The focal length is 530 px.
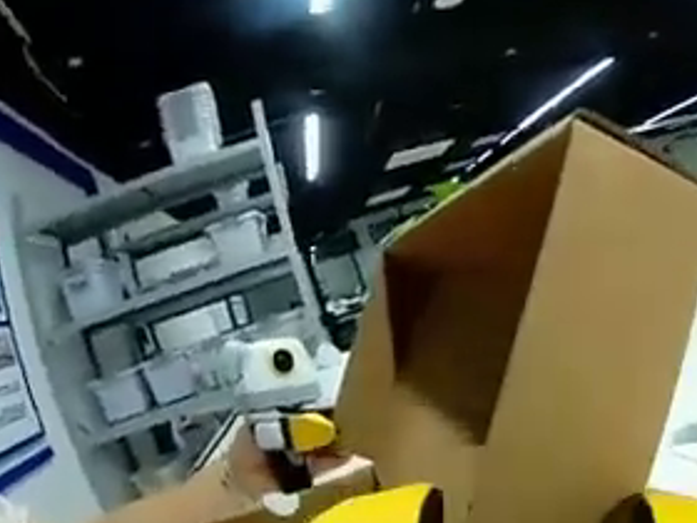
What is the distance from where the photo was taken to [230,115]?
4.19 meters

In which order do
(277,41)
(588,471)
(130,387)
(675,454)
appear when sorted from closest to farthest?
(588,471)
(675,454)
(130,387)
(277,41)

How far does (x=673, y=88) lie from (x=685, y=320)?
5.53 m

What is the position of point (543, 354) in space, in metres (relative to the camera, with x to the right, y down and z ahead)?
(0.036, 0.018, 0.092)

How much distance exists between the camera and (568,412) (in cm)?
9.1

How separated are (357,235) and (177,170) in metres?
3.64

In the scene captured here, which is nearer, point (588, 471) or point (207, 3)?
point (588, 471)

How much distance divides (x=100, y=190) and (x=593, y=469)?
4465 mm

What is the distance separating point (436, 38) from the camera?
365.3 centimetres

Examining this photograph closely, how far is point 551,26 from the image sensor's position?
11.999 ft

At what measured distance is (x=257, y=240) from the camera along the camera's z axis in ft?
8.97

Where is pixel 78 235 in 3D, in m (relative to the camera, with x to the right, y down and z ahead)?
(-1.791, -0.155, 3.072)

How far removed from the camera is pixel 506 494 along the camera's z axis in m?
0.09

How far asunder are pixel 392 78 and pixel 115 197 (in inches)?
98.44

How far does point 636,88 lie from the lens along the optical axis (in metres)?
4.55

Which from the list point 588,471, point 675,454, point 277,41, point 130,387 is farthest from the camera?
point 277,41

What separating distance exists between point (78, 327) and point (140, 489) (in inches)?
39.01

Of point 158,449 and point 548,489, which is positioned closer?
point 548,489

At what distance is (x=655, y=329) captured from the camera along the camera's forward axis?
0.09 meters

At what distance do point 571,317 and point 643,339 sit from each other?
0.02 meters

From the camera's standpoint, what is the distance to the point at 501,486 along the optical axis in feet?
0.30

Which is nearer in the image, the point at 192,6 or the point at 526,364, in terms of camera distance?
the point at 526,364

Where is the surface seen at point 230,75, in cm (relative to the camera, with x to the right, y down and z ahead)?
(-92.6, -130.1, 358.5)
